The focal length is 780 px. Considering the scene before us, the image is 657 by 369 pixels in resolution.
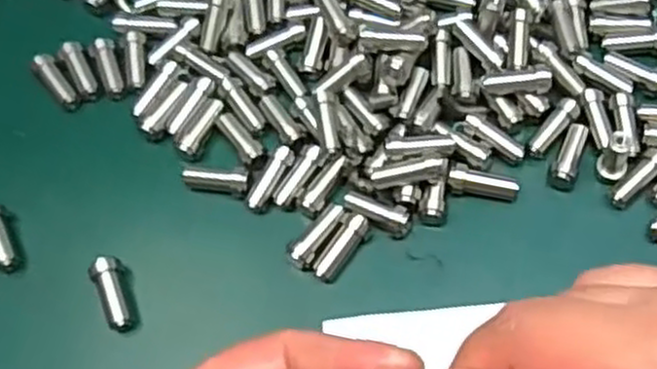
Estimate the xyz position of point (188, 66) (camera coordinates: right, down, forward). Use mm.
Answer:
(-58, -50, 339)

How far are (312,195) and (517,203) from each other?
80 millimetres

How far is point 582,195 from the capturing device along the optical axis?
0.29 meters

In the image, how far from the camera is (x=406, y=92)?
1.040ft

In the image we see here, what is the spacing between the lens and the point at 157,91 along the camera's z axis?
338mm

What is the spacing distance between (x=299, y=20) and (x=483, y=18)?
3.16 inches

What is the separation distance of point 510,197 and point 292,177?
85 mm

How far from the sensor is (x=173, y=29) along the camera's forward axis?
13.72 inches

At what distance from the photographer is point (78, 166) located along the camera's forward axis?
1.103 ft

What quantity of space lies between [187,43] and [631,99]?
190mm

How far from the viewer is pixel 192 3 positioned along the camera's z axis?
1.159ft

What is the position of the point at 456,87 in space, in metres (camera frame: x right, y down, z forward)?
(0.053, -0.040, 0.314)

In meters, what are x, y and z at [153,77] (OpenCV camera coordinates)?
(-0.072, -0.046, 0.342)

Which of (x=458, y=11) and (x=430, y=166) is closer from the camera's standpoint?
(x=430, y=166)

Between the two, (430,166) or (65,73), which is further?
(65,73)

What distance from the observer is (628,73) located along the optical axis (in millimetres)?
305

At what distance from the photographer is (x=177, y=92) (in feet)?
1.10

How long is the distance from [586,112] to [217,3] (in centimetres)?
16.3

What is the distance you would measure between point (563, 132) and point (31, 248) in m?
0.21

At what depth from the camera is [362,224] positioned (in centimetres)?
29.5
